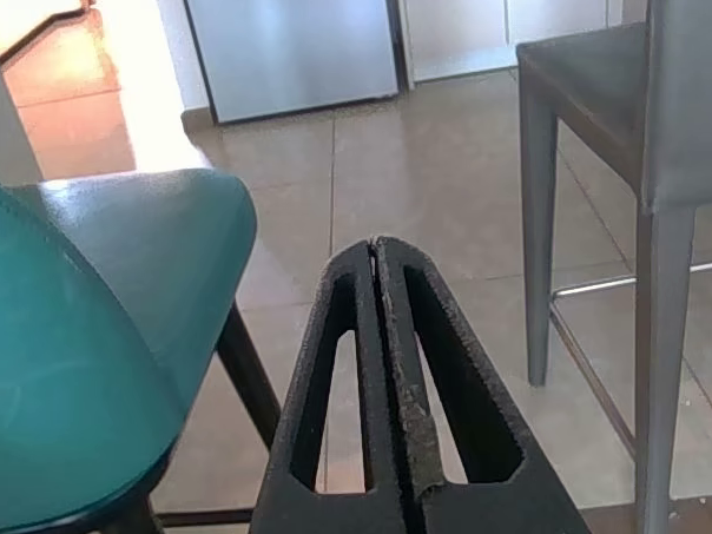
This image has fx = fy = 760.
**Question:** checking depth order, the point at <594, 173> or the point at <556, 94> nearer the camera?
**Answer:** the point at <556, 94>

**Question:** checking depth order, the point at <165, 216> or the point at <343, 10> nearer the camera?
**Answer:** the point at <165, 216>

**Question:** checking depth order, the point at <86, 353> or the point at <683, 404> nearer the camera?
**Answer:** the point at <86, 353>

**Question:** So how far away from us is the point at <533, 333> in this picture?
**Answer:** around 125 centimeters

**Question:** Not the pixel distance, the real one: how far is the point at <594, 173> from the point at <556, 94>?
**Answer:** around 106 centimeters

